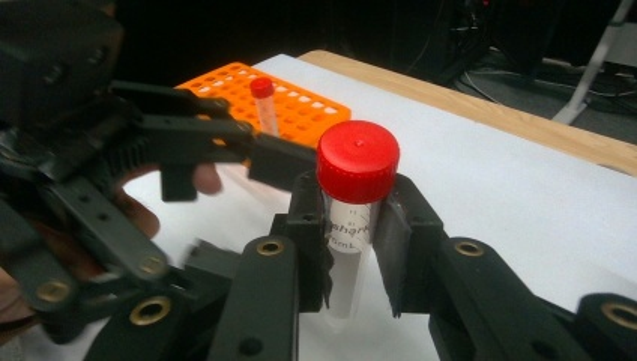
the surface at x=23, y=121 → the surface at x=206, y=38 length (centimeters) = 113
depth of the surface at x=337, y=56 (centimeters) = 66
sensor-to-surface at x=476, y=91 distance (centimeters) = 169
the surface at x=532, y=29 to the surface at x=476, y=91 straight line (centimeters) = 35
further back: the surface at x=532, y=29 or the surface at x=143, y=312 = surface at x=532, y=29
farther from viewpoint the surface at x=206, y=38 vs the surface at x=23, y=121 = surface at x=206, y=38
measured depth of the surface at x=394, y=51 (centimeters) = 156
